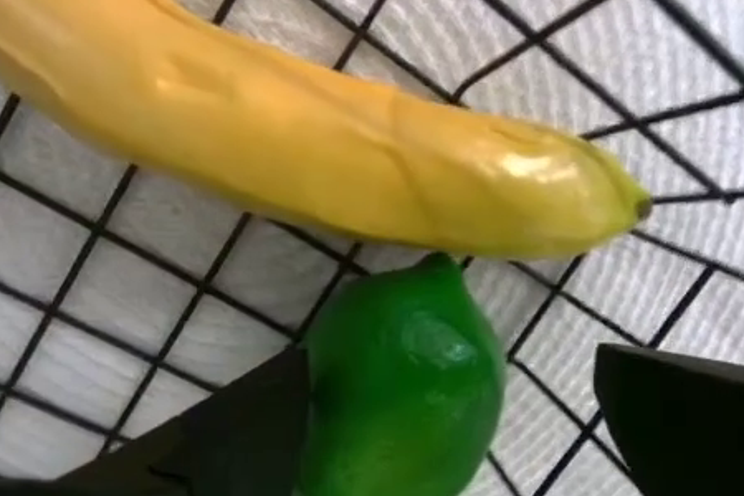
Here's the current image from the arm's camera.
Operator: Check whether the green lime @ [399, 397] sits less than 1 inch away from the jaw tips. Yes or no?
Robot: Yes.
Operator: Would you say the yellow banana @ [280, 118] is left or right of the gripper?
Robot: Left.
